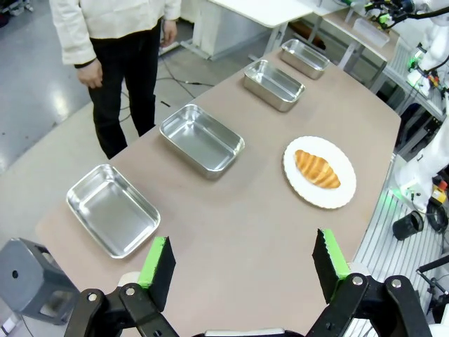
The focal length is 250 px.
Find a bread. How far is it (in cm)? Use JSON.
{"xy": [316, 170], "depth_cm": 62.1}
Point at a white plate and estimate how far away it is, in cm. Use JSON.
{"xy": [340, 200], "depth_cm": 61.3}
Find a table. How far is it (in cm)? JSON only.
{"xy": [232, 232], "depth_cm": 53.6}
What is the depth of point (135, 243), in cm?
47.0
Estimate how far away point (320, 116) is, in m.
0.784
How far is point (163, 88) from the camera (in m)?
1.947
